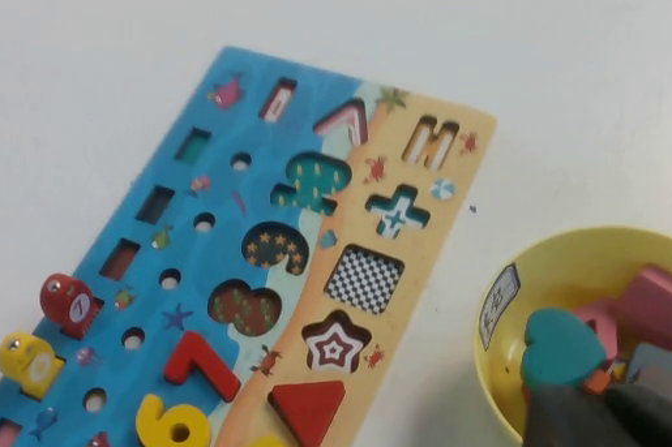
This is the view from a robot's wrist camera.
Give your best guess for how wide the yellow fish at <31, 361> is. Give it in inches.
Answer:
1 inch.
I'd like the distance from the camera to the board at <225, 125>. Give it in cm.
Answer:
48 centimeters.
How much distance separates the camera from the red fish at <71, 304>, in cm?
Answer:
40 centimeters.
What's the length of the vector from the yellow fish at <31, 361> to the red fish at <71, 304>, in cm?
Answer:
3 centimeters.
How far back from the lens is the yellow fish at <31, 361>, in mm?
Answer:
384 millimeters.
